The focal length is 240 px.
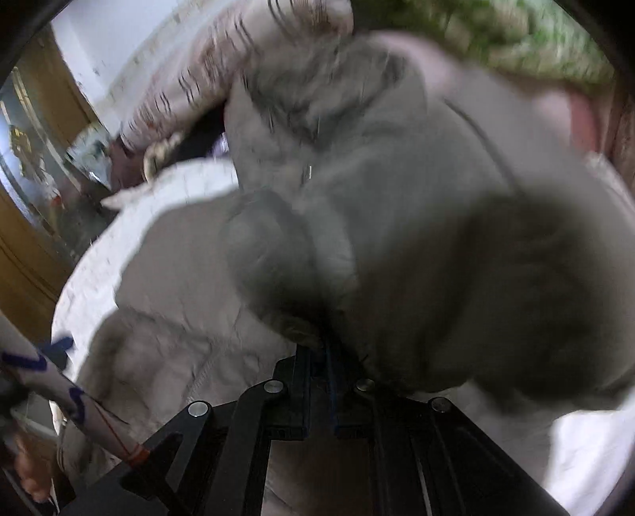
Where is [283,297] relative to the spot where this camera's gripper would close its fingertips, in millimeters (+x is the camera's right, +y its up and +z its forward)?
(-19, 23, 7)

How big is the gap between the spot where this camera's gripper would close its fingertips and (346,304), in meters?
0.03

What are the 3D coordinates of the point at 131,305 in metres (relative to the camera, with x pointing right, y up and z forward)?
(-0.243, -0.041, 0.255)

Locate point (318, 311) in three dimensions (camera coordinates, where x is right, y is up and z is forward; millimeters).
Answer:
(2, -21, 133)

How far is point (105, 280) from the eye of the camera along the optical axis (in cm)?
41.3

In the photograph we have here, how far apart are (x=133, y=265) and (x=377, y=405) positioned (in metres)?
0.36

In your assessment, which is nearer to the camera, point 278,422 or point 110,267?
point 278,422

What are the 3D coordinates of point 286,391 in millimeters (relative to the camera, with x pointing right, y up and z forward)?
(-10, -40, 77)

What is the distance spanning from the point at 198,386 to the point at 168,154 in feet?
2.19

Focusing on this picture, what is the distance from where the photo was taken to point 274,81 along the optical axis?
10.83 inches

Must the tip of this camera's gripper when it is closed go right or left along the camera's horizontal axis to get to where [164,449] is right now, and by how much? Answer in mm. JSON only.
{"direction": "left", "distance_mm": 44}

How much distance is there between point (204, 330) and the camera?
0.21 metres

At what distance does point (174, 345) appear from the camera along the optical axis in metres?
0.21

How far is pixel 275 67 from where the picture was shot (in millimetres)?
260

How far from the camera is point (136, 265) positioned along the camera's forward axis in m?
0.28

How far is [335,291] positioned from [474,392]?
102 mm

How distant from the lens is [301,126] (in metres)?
0.31

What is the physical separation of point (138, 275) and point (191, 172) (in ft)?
1.19

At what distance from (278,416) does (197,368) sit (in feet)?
0.50

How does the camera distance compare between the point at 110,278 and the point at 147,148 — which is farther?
the point at 147,148

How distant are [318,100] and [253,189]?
0.543ft

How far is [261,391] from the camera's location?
7.5cm

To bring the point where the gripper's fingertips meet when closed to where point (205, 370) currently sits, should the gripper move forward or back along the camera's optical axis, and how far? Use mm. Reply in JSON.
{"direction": "forward", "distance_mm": 53}

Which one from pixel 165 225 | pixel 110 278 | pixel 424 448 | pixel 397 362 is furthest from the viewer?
pixel 110 278

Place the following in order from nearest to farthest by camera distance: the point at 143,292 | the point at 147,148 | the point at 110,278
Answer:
1. the point at 143,292
2. the point at 110,278
3. the point at 147,148

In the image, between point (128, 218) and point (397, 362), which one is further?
point (128, 218)

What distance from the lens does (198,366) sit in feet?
0.61
